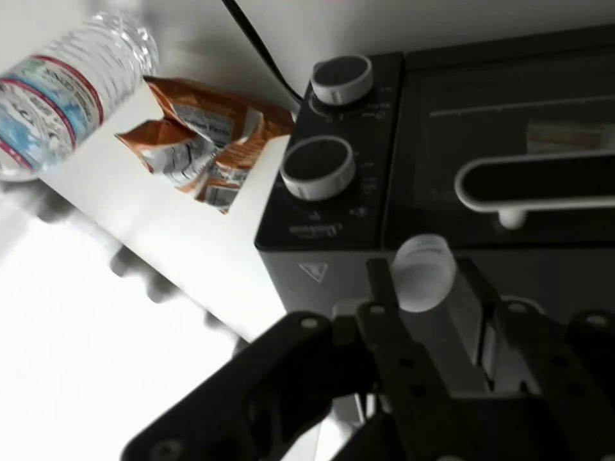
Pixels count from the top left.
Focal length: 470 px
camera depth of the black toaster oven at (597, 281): 21.7 centimeters
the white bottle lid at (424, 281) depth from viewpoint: 15.5 centimeters
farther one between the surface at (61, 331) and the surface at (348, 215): the surface at (61, 331)
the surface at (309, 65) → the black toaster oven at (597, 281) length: 27.4 centimeters
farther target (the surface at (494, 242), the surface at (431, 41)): the surface at (431, 41)
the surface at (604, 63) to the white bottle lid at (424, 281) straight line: 22.3 centimeters
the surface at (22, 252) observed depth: 61.1 centimeters
